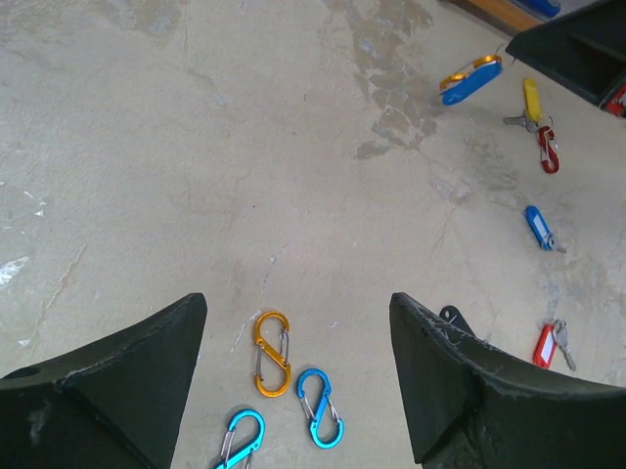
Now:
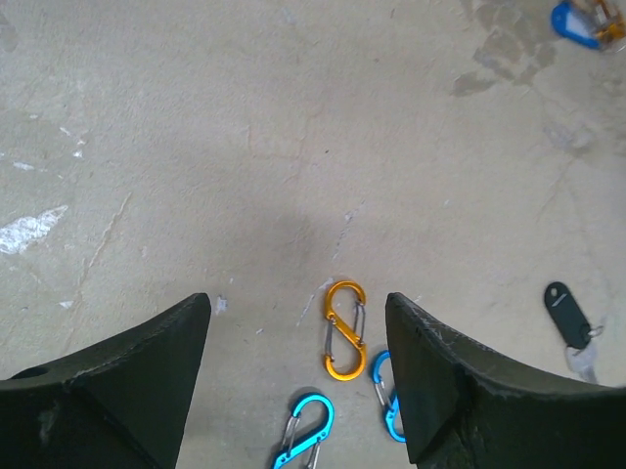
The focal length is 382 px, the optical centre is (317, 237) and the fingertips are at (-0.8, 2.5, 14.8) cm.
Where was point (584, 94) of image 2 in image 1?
[460, 156]
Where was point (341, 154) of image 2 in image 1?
[266, 208]
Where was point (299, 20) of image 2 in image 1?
[229, 102]
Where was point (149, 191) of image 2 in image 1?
[102, 243]
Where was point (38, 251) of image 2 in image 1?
[0, 297]
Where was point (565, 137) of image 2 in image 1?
[448, 189]
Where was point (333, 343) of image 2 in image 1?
[262, 365]
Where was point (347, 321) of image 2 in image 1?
[274, 346]
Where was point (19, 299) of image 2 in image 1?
out of view
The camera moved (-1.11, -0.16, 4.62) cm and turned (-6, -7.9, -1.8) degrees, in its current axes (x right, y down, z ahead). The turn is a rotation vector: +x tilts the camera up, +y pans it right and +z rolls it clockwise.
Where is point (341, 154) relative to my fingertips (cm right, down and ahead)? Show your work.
In image 1: (266, 208)
Lens distortion: small
Without the rotation = (266, 208) rotated by (6, 7.9, 1.8) degrees = (320, 167)
Shift in x = 320 - 341 = -21 px
Pixels from centre = 320 - 317 = 3 px
Depth = (focal length * move right - pixels from centre * move ahead) / shift = (382 * (-1.11) - 3 * 4.62) / (-21) = (-424.02 - 13.86) / (-21) = -437.88 / (-21) = 20.9 cm
Right of the camera = (x - centre x) * depth / focal length = (341 - 317) * 20.9 / 382 = 1.3 cm
Down from the camera = (y - centre y) * depth / focal length = (154 - 237) * 20.9 / 382 = -4.5 cm
From the fingertips = (right, down, depth) - fingertips = (1.3, -4.5, 20.9) - (-0.8, 2.5, 14.8) = (2.1, -7.0, 6.1) cm
If I closed now, would that point be between the fingertips? no
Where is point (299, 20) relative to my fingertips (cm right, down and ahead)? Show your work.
In image 1: (229, 102)
Lens distortion: small
Without the rotation = (229, 102) rotated by (6, 7.9, 1.8) degrees = (285, 57)
Shift in y = 57 - 20 = 37 px
Pixels from centre = 57 - 237 = -180 px
Depth = (focal length * move down - pixels from centre * move ahead) / shift = (382 * (-0.16) - (-180) * 4.62) / 37 = (-61.12 - (-831.6)) / 37 = 770.48 / 37 = 20.8 cm
Right of the camera ~ -1.0 cm
Down from the camera ~ -12.0 cm
From the fingertips = (right, down, depth) - fingertips = (-1.0, -12.0, 20.8) - (-0.8, 2.5, 14.8) = (-0.2, -14.5, 6.0) cm
If I closed now, would that point be between the fingertips? no
